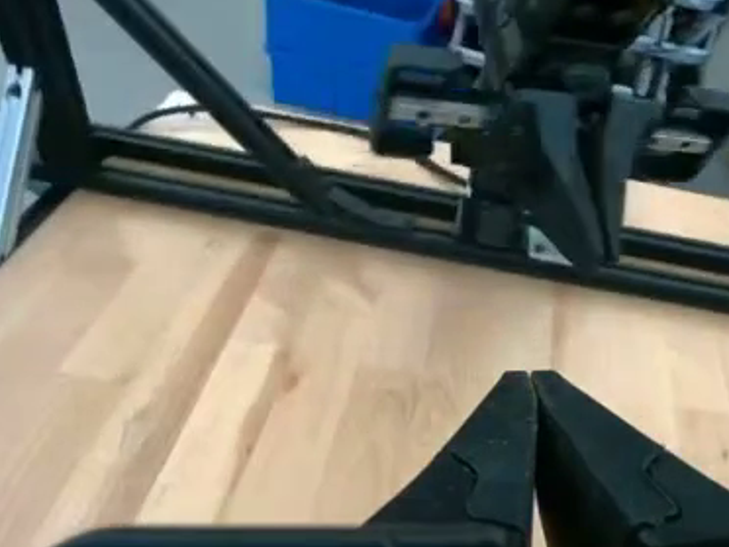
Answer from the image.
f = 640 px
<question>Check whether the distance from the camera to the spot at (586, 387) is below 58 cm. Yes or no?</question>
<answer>yes</answer>
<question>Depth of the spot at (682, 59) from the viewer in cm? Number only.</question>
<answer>195.1</answer>
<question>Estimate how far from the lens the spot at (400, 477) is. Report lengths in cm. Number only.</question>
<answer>39.3</answer>
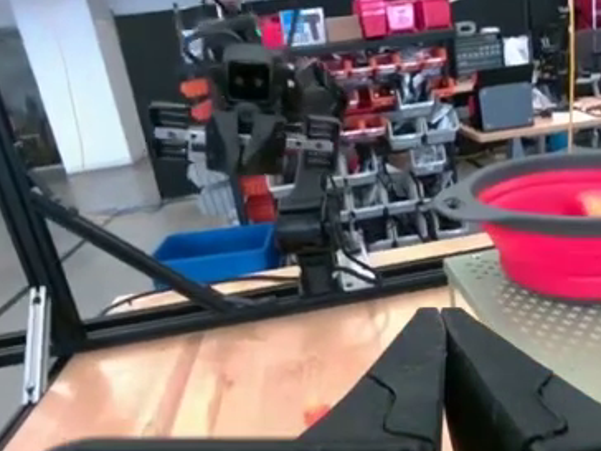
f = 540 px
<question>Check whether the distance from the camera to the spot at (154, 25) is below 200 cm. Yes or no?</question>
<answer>no</answer>
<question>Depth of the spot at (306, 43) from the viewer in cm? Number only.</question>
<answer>237.1</answer>
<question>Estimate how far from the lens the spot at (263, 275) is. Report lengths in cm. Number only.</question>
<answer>94.2</answer>
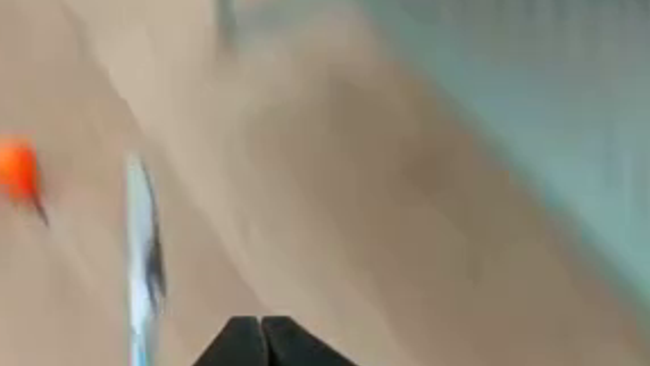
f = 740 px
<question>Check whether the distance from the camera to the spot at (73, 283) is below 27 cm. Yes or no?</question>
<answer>no</answer>
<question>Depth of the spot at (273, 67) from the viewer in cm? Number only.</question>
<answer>45.2</answer>
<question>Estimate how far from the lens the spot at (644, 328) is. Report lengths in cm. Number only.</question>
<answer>40.6</answer>
